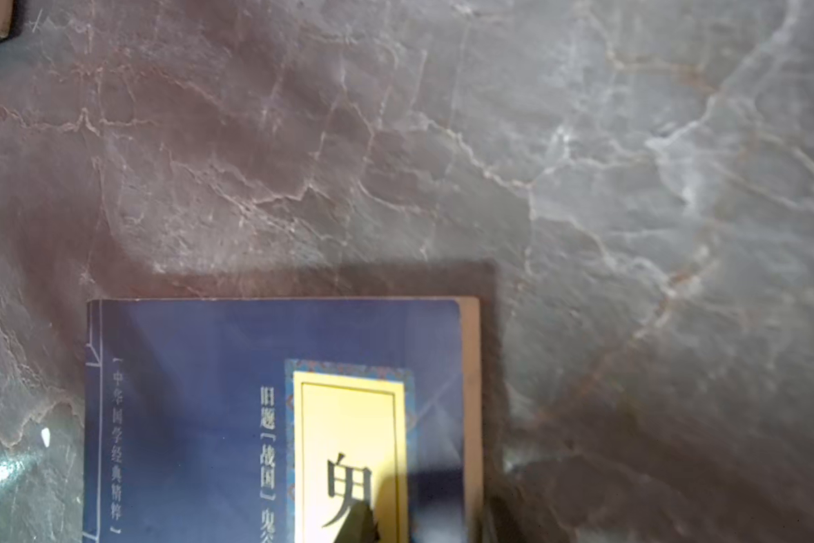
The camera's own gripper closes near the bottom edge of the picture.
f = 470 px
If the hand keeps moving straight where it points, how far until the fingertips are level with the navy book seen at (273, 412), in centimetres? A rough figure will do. Something like 2 centimetres.
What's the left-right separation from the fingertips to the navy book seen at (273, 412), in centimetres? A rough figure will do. It's 4 centimetres left.
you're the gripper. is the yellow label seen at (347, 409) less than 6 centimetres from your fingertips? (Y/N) Y
